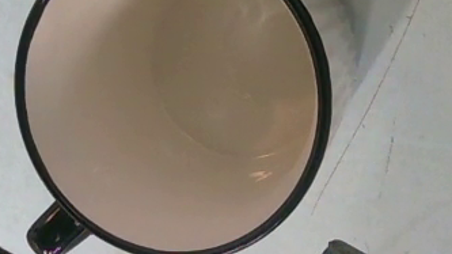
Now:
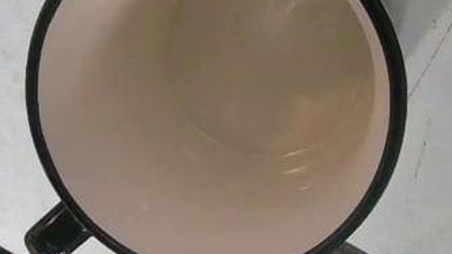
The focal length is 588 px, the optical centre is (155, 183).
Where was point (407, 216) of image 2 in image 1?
[382, 210]
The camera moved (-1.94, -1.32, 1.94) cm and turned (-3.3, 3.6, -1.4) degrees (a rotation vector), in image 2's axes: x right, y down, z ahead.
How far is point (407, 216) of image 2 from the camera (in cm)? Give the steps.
Match in image 1: (382, 210)
Lens distortion: small
With the camera's turn undone = (382, 210) rotated by (3.3, -3.6, 1.4) degrees = (340, 181)
Disparity in x = 340 - 407 = -67 px
Pixels from centre = 340 - 155 = 185 px
Depth = (focal length * move right - pixels from centre * move ahead) / disparity = (588 * (-1.94) - 185 * 1.94) / (-67) = (-1140.72 - 358.9) / (-67) = -1499.62 / (-67) = 22.4 cm
